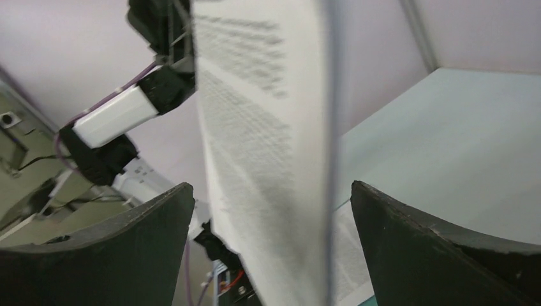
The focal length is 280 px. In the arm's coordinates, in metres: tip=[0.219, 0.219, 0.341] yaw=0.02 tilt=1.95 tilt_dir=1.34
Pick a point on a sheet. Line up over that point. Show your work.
Sheet: pixel (265, 105)
Going straight down, the gripper lands at: (271, 189)
Gap right in the image ~ 0.022 m (measured in the arm's xy plane; from this camera angle, the point appears left of the landing spot)
Gap up in the image ~ -0.002 m
Image right, in the arm's axes = (cos(yaw), sin(yaw)) = (cos(0.02), sin(0.02)) = (1.000, 0.020)
Image up, in the arm's axes = (-sin(yaw), cos(yaw)) = (-0.020, 1.000)
Move = gap right * image right + gap up * image up = 0.022 * (1.000, 0.020) + (-0.002) * (-0.020, 1.000) = (0.022, -0.002) m
New position = tip + move = (0.219, 0.219) + (0.022, -0.002) = (0.241, 0.217) m
Length of the move = sqrt(0.022**2 + (-0.002)**2) = 0.022 m
Lined up before the move (within 0.02 m)? 0.022 >= 0.02, so no
